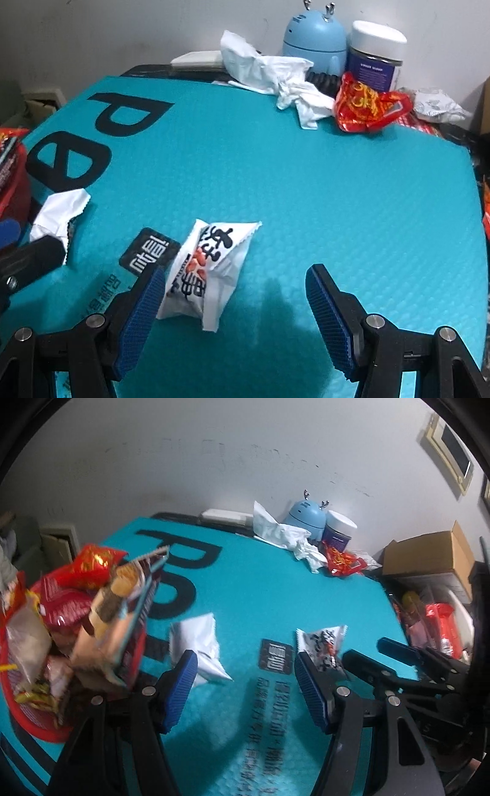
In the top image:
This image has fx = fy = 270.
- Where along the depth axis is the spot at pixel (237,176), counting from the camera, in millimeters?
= 228
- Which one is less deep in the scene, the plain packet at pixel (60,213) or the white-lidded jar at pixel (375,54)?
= plain packet
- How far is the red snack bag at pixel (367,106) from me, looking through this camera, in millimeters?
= 238
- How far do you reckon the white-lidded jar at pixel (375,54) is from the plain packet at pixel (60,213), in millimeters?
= 354
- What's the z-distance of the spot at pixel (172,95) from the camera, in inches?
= 13.0
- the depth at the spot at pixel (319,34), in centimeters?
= 25.5
